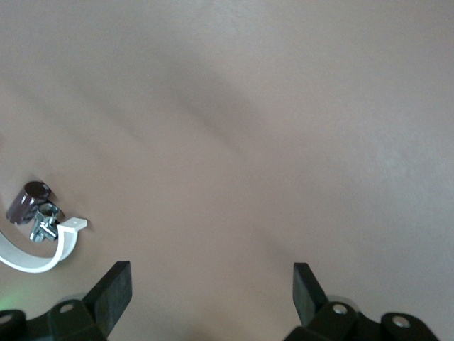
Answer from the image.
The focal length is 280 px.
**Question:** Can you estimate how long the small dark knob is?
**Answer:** Approximately 6.6 cm

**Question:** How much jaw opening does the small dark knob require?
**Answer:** Approximately 3.0 cm

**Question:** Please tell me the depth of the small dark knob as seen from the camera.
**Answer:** Approximately 33.8 cm

